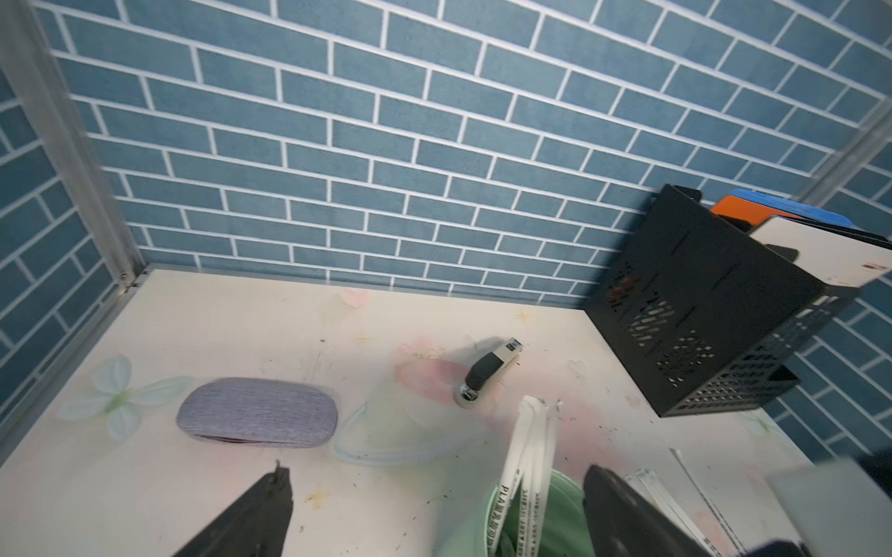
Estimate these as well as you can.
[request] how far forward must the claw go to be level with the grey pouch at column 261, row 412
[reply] approximately 191mm
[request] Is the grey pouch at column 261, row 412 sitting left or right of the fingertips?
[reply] left
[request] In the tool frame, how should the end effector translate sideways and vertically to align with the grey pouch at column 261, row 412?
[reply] left by 191mm and down by 172mm
